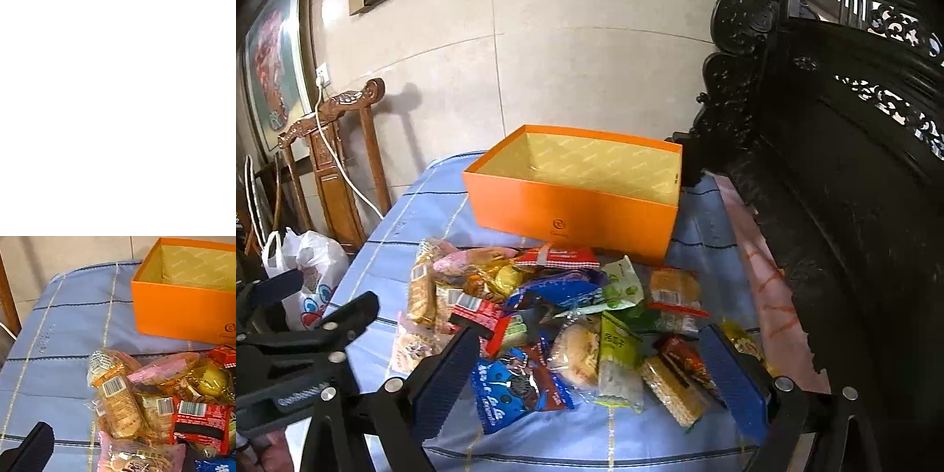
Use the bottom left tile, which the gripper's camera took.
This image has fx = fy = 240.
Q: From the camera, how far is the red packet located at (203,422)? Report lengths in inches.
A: Depth: 9.2 inches.
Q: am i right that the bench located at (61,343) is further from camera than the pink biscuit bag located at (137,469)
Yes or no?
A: yes
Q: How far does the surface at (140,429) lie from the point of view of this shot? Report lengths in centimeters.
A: I'd estimate 24.9 centimeters.
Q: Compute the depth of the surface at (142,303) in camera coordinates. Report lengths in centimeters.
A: I'd estimate 38.1 centimeters.
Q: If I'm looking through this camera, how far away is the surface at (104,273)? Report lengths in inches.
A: Depth: 23.7 inches.
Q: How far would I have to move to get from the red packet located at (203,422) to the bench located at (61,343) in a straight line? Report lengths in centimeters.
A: Roughly 30.8 centimeters in a straight line.
